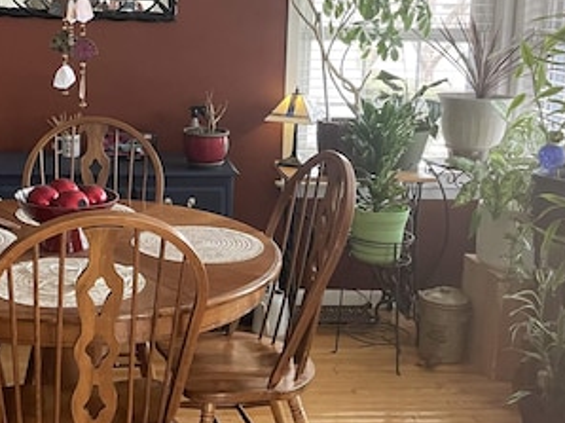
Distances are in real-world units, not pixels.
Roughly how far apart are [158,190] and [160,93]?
2.74 ft

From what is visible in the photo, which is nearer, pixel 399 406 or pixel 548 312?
pixel 548 312

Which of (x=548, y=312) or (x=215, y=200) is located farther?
(x=215, y=200)

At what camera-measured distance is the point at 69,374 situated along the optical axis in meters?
2.33

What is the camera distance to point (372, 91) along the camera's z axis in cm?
376

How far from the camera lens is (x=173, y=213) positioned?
2717mm

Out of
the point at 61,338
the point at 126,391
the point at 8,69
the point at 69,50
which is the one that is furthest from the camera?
the point at 8,69

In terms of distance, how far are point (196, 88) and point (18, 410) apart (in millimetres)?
2107

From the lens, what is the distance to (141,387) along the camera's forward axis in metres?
2.05

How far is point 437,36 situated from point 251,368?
6.20 ft

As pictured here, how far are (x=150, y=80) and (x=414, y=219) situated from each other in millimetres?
1165

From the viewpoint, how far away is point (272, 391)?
2226 millimetres

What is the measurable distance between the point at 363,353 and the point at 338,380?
0.28 metres

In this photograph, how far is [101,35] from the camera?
3560mm

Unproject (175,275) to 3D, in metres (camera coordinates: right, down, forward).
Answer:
(-0.25, 0.15, 2.09)

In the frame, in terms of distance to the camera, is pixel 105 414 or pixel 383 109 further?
pixel 383 109

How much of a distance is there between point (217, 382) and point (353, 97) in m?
1.84

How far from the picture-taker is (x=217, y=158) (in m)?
3.46

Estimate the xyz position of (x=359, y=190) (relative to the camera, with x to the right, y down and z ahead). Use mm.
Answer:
(278, -79, 3437)

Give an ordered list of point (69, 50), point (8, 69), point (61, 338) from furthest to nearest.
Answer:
point (8, 69) > point (69, 50) > point (61, 338)

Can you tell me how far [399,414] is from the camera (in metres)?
3.04

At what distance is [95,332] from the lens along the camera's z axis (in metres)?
1.72

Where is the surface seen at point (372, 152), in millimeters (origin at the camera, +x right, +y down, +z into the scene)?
(327, -219, 3430)
